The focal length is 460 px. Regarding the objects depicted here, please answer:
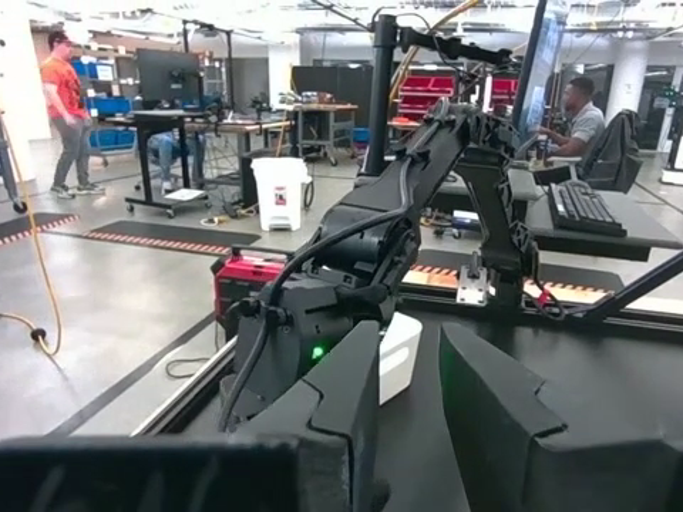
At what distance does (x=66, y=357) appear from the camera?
220.2cm

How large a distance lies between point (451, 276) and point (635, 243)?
1.515ft

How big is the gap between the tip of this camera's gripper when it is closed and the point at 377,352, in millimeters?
21

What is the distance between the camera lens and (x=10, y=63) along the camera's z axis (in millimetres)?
4895

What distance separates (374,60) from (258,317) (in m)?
1.013

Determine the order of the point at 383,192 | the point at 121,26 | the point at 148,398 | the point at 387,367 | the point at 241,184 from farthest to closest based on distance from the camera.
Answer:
1. the point at 121,26
2. the point at 241,184
3. the point at 148,398
4. the point at 387,367
5. the point at 383,192

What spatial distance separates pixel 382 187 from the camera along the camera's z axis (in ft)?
1.257

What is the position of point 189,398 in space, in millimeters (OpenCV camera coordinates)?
(-174, 166, 540)

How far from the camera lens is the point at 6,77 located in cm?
486.1

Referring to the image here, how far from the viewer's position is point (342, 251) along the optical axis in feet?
1.153

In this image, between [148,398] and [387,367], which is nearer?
[387,367]

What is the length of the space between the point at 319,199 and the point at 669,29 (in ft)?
12.602

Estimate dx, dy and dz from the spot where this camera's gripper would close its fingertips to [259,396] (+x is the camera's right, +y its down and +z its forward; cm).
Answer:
(-7.3, 7.7, 21.2)

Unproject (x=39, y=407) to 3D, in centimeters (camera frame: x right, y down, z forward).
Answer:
(-119.3, 60.0, 187.0)

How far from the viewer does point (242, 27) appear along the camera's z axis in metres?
5.075

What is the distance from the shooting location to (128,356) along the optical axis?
7.251 ft

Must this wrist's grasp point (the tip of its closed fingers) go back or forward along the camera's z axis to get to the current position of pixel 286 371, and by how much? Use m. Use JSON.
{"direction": "forward", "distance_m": 0.191}

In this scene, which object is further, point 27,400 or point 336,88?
point 336,88

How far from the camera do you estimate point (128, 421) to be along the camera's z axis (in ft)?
5.868

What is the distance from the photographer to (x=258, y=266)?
7.317 ft

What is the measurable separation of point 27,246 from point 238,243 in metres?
1.553

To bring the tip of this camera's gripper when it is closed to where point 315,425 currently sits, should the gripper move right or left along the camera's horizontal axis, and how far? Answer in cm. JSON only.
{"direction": "left", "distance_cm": 2.0}

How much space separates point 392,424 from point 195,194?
4.434 metres

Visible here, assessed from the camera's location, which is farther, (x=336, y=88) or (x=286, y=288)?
(x=336, y=88)

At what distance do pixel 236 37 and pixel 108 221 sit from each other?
2.478 m

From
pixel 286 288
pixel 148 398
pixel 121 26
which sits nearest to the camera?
pixel 286 288

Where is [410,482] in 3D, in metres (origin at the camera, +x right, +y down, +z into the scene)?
(0.067, 0.220, 0.438)
